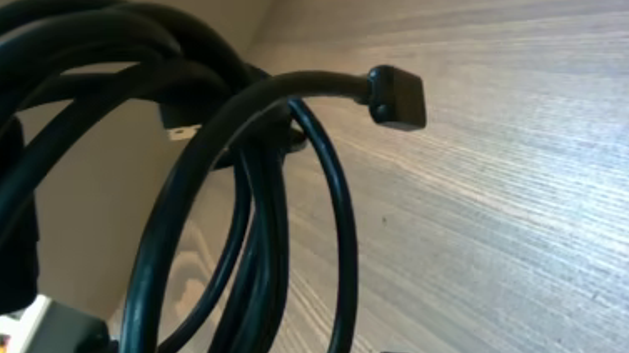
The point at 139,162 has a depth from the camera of 81.3 cm.
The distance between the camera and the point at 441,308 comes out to 35.6 cm.
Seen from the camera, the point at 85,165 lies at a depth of 77.8 cm.
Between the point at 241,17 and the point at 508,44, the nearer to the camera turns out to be the point at 508,44.
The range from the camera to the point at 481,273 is 34.4 cm.
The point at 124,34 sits 10.8 cm from the camera.
